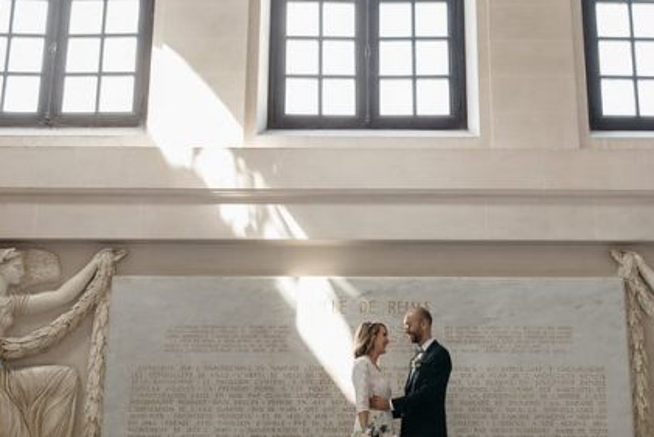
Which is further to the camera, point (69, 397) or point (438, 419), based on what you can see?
point (69, 397)

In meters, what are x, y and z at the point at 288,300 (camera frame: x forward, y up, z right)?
(10.45, -0.68, -0.32)

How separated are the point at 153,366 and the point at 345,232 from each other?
1.93 meters

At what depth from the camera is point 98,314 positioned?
10498 mm

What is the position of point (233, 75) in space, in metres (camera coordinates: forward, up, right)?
(11.11, 1.27, -0.83)

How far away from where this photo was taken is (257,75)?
1126cm

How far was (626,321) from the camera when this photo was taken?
10289 millimetres

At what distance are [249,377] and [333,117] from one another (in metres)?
2.67

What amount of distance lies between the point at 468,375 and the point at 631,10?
404 centimetres

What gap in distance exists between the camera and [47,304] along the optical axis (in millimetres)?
10533

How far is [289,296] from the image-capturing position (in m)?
10.5

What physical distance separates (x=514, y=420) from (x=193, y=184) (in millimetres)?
3341

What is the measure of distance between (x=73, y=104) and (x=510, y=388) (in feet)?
15.7

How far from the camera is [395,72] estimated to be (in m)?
11.7

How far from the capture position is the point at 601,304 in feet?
33.9

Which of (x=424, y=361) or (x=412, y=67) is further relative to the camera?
(x=412, y=67)

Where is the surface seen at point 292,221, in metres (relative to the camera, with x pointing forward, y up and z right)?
(10.64, -0.03, -0.29)

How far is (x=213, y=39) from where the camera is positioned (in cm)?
1121

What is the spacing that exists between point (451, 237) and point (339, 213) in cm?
97

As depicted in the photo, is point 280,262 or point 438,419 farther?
point 280,262

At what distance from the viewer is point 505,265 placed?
419 inches
